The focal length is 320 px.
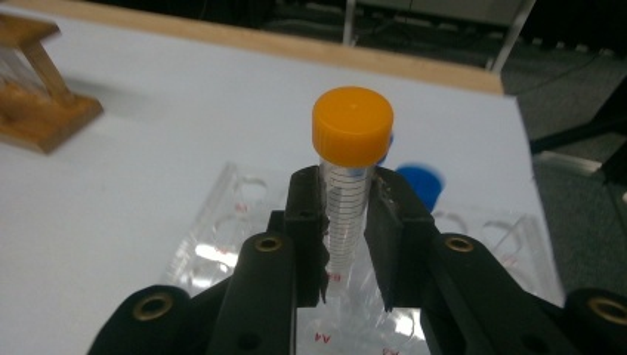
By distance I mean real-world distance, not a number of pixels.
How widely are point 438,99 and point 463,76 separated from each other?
4.32 inches

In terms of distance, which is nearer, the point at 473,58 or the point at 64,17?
the point at 64,17

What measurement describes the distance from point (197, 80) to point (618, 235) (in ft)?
4.083

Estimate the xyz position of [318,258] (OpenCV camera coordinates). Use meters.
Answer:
(0.001, 0.019, 0.076)

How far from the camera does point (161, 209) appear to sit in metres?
0.237

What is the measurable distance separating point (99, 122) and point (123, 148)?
0.052 metres

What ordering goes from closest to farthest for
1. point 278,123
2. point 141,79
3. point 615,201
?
point 278,123, point 141,79, point 615,201

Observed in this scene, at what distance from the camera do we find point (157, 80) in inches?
13.94

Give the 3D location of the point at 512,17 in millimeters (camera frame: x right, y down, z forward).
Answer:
(875, -703, 1399)

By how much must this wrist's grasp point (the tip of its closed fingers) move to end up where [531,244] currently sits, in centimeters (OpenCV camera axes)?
(9.1, 2.4, 3.3)

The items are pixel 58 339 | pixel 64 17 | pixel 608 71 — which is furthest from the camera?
pixel 608 71

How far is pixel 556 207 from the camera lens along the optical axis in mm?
1026

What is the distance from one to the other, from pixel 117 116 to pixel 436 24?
6.659ft

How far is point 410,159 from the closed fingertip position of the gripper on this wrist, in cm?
18.6

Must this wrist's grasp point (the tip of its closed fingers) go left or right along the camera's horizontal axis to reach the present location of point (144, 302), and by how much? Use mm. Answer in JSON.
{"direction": "left", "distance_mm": 39}

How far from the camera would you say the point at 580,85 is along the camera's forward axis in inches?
61.33

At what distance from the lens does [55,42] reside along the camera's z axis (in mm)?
406

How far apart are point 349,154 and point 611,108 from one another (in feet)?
4.510

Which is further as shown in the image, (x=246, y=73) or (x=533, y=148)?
(x=533, y=148)

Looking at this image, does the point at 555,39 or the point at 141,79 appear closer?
the point at 141,79

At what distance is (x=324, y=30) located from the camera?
6.076ft

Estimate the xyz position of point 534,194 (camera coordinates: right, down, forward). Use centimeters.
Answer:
(17.8, 1.4, 25.6)

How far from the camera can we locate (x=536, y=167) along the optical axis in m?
1.145

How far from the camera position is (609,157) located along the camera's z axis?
1.150 metres

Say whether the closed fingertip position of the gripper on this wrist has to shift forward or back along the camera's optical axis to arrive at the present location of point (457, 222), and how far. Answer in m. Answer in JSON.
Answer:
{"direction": "forward", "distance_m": 0.038}

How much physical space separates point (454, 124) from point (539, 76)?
1.696m

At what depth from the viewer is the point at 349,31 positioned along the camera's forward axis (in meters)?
1.619
